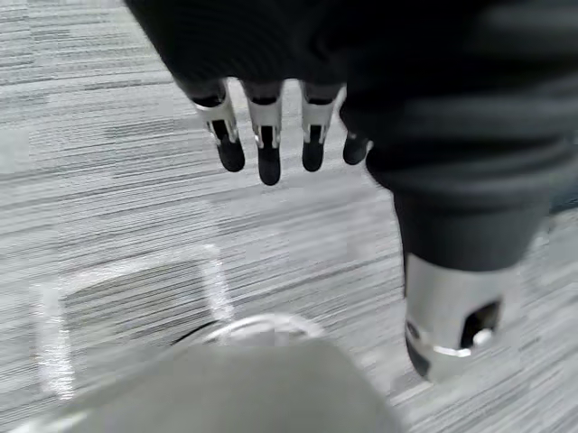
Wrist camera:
(1) At what distance from the camera does the grey carpet seen at 108,198 appear? In cm, please. Round it. Write numbers in words. Answer none if you can't see it.
Solution: fifty-three centimetres
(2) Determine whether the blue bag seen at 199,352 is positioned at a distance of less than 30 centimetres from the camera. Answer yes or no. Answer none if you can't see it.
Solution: none
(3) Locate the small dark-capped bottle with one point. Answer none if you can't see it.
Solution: none
